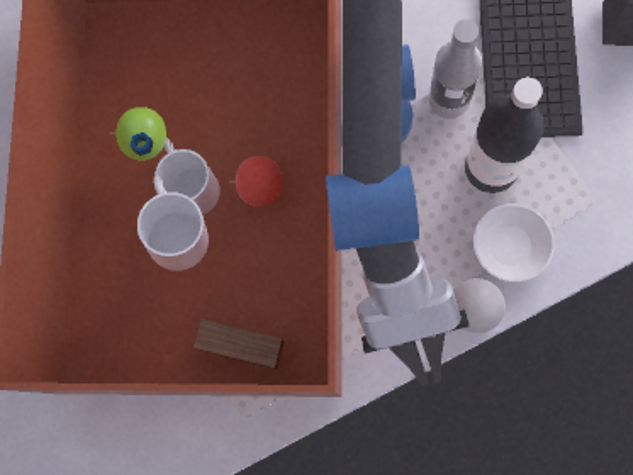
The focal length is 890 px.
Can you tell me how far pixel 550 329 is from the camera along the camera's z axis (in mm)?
2104

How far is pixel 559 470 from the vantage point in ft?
6.695

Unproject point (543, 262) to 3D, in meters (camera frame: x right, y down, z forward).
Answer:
(0.305, 0.033, 1.202)

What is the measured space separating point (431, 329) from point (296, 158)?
469 millimetres

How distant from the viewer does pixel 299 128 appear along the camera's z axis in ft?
4.217

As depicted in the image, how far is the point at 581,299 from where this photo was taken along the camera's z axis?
2.113 m

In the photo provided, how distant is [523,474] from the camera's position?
2.044 meters

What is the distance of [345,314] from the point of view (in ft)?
4.030

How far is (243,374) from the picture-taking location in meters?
1.220

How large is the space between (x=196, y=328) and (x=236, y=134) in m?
0.287

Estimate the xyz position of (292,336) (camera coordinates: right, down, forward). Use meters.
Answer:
(-0.033, 0.137, 1.226)

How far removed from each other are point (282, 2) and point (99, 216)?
16.58 inches

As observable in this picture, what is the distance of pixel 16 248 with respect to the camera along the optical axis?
1075 mm

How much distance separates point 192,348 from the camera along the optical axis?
1.231m

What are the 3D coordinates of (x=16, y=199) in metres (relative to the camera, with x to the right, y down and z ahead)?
(-0.369, -0.047, 1.075)
